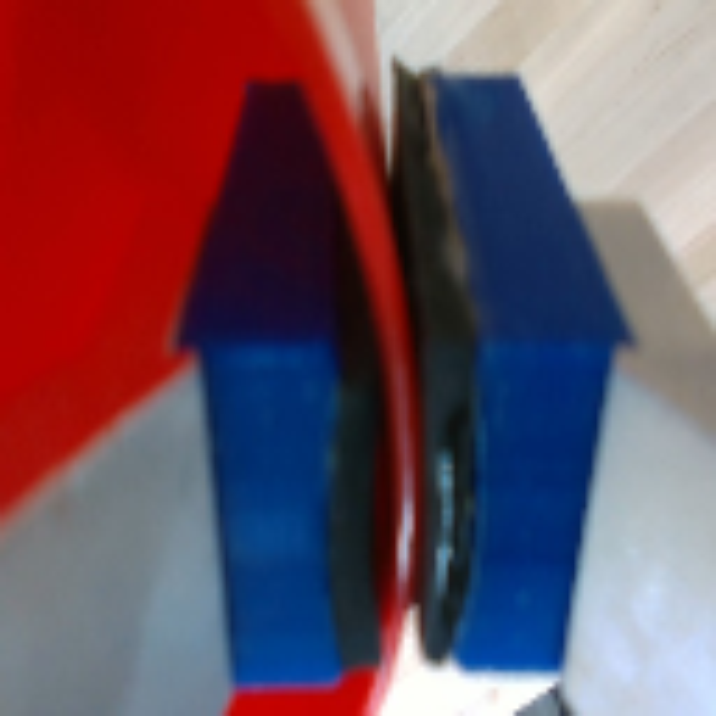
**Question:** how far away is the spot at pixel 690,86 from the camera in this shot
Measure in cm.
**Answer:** 47.8 centimetres

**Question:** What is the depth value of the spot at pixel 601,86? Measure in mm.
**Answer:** 472 millimetres

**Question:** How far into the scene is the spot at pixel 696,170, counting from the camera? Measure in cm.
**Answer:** 50.9 centimetres

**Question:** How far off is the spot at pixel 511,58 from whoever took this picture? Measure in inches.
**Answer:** 18.0 inches

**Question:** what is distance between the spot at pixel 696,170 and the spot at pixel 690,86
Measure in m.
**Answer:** 0.052 metres

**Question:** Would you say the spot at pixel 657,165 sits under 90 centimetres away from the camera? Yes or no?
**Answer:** yes

